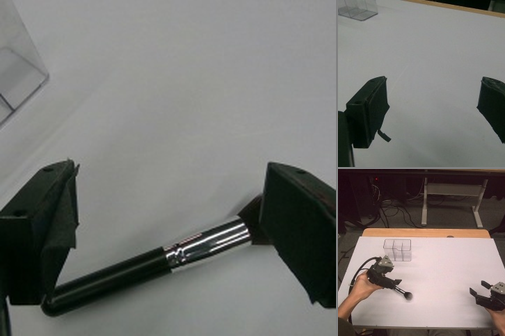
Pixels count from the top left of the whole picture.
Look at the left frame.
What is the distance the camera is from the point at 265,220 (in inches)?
4.02

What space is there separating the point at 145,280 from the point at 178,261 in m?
0.02

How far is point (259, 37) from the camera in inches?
10.27

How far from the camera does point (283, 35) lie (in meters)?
0.26

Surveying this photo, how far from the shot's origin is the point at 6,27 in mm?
178

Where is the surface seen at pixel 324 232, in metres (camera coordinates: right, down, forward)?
(0.037, 0.015, 0.076)

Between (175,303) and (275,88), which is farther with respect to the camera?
(275,88)

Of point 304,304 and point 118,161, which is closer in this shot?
point 304,304

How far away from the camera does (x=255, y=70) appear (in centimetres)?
24.8

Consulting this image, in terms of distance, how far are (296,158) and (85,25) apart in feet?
0.67

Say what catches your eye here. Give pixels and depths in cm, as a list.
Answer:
- brush (152,258): 18.0 cm

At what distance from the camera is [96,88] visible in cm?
23.9

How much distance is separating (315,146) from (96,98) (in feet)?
0.55

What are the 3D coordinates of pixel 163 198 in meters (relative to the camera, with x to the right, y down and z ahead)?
(-0.004, 0.021, 0.208)

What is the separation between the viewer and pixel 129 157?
218mm

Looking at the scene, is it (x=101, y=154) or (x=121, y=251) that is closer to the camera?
(x=121, y=251)

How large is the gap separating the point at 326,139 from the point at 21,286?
0.727 ft

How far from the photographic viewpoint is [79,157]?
217mm
